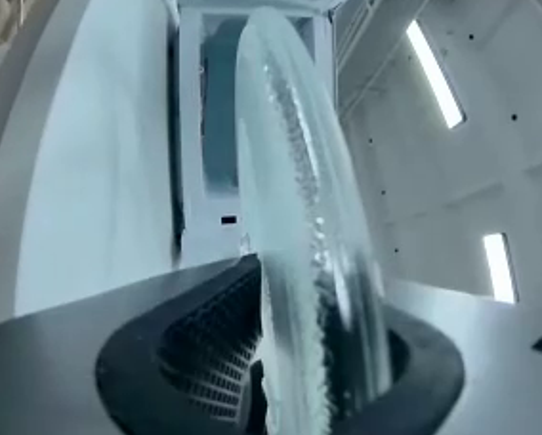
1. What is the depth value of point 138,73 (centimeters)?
About 22.7 cm.
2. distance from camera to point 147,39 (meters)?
0.245 m or so.
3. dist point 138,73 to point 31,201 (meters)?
It comes to 0.187 m.
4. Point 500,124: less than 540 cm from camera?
yes
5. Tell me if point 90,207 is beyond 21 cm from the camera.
no
